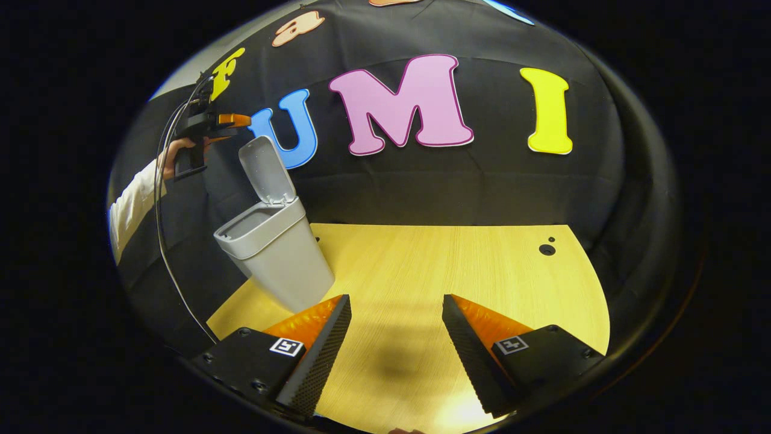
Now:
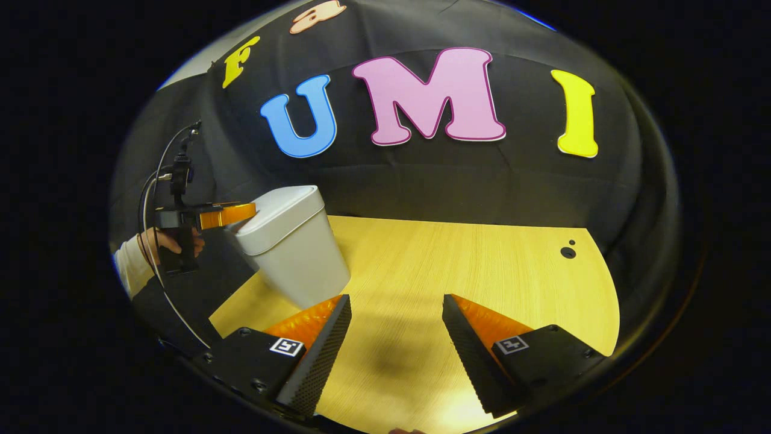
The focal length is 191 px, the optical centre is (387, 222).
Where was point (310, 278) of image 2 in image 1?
[296, 280]
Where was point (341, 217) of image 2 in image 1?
[326, 225]
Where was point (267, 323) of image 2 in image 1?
[265, 324]
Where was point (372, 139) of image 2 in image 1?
[350, 150]
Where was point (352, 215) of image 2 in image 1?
[335, 222]
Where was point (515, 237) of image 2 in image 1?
[493, 237]
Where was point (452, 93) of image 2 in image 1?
[421, 102]
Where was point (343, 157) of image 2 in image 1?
[324, 167]
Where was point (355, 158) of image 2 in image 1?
[335, 168]
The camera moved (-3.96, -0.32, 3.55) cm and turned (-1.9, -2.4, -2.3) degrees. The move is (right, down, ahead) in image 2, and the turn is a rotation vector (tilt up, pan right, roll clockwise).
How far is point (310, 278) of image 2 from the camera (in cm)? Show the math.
Match in image 1: (296, 280)
Lens distortion: too large to triangulate
Depth by eye ≈ 39.5 cm
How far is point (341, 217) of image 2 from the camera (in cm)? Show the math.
Match in image 1: (326, 225)
Lens distortion: small
Corrected for the turn = (326, 225) rotated by (1.9, 2.4, 2.3) degrees = (335, 216)
Disparity in x = 335 − 341 = -6 px, too small to triangulate
Depth by eye ≈ 78.4 cm
